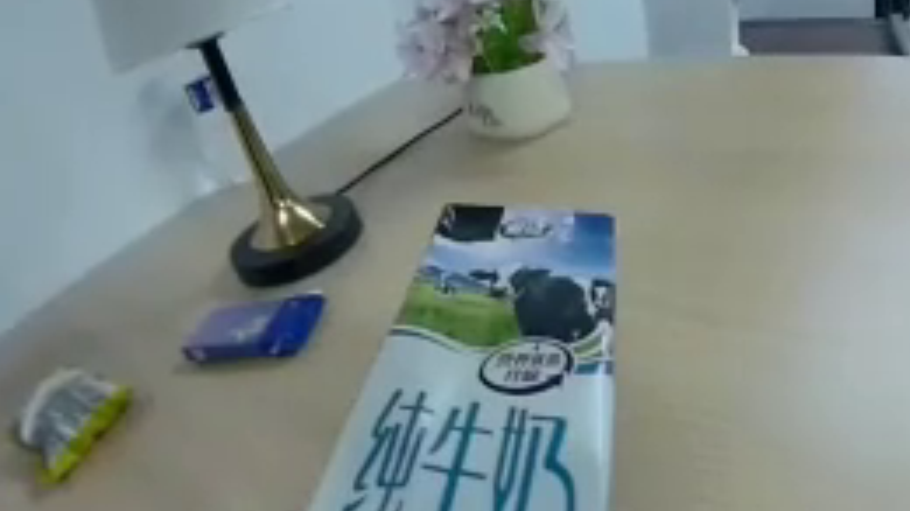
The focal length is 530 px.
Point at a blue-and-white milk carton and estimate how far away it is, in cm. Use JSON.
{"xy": [467, 449], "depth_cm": 8.7}
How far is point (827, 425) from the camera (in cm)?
20.2
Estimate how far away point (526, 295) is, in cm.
10.9
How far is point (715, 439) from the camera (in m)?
0.216
